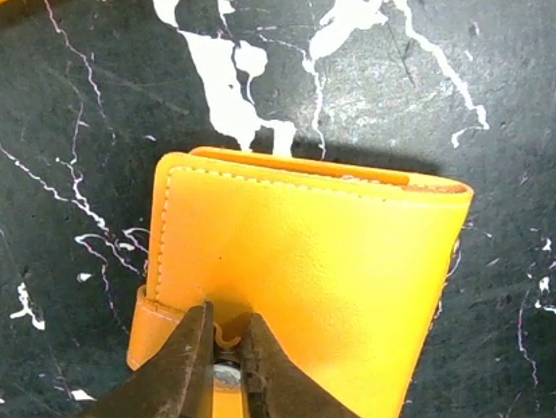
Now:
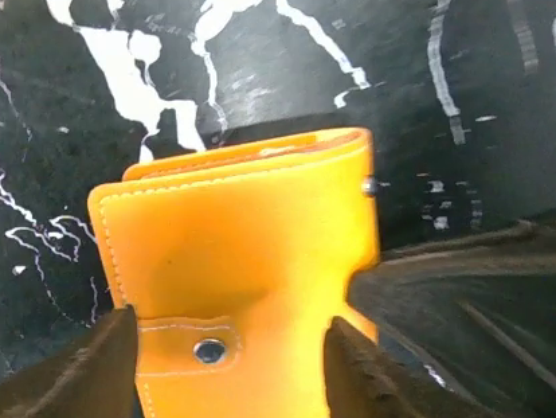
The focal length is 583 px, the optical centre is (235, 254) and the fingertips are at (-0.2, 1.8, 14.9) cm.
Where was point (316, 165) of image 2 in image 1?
[407, 206]
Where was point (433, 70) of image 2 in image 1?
out of view
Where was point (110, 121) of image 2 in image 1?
[202, 134]
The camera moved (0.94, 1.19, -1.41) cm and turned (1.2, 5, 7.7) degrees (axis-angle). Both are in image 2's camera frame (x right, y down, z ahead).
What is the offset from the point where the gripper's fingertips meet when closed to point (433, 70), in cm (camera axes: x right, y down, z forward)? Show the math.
In image 1: out of view, so can't triangulate
Estimated depth ≈ 17.4 cm
Right of the camera = (x - centre x) × depth / focal length = (433 - 235) × 17.4 / 583 = 5.9 cm
Down from the camera = (y - centre y) × depth / focal length = (70 - 254) × 17.4 / 583 = -5.5 cm
Offset = (right, down, depth) - fingertips = (5.9, -5.5, 17.4) - (-0.2, 1.8, 14.9) = (6.1, -7.3, 2.5) cm
Between the fingers? no
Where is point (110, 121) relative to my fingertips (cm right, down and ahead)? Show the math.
In image 1: (202, 134)
Lens distortion: small
Without the rotation = (202, 134) rotated by (-1.2, -5, -7.7) degrees = (136, 154)
Shift in y = 154 - 121 = 33 px
Pixels from centre = 154 - 254 = -100 px
Depth = (focal length × move down - pixels from centre × move ahead) / shift = (583 × 1.19 - (-100) × (-1.41)) / 33 = (693.77 - 141) / 33 = 552.77 / 33 = 16.8 cm
Right of the camera = (x - centre x) × depth / focal length = (110 - 235) × 16.8 / 583 = -3.6 cm
Down from the camera = (y - centre y) × depth / focal length = (121 - 254) × 16.8 / 583 = -3.8 cm
Offset = (right, down, depth) - fingertips = (-3.6, -3.8, 16.8) - (-0.2, 1.8, 14.9) = (-3.4, -5.6, 1.9) cm
Between the fingers? no
